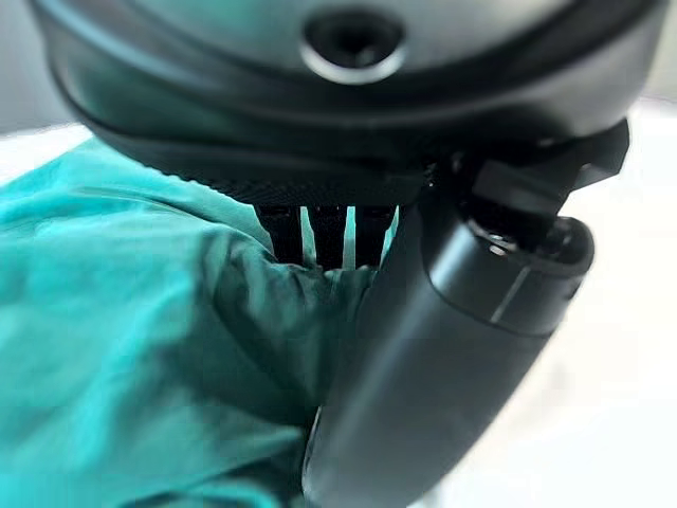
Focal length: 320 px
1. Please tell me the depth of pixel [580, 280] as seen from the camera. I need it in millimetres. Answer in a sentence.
The camera sees pixel [580, 280] at a depth of 60 millimetres.
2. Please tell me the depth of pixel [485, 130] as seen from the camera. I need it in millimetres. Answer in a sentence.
The camera sees pixel [485, 130] at a depth of 54 millimetres.
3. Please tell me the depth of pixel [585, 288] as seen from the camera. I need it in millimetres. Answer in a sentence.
The camera sees pixel [585, 288] at a depth of 235 millimetres.
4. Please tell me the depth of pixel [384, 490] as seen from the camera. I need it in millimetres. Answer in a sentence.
The camera sees pixel [384, 490] at a depth of 91 millimetres.
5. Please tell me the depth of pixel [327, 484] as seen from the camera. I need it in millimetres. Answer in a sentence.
The camera sees pixel [327, 484] at a depth of 97 millimetres.
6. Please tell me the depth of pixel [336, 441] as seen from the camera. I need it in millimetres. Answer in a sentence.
The camera sees pixel [336, 441] at a depth of 90 millimetres.
